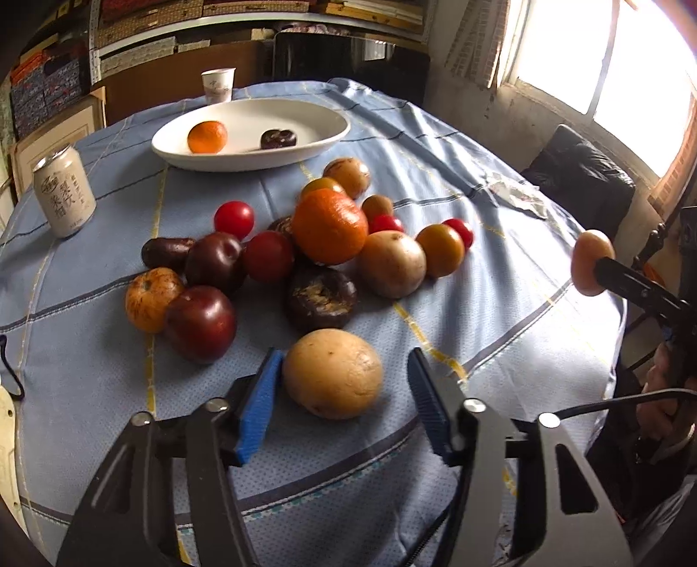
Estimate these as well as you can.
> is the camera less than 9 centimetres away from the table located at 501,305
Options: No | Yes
No
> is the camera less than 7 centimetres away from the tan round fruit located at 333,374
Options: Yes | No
No
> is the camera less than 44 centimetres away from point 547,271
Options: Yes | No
Yes
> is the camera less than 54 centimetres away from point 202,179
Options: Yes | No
Yes
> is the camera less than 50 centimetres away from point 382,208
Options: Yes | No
Yes
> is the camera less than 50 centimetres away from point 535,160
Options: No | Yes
No
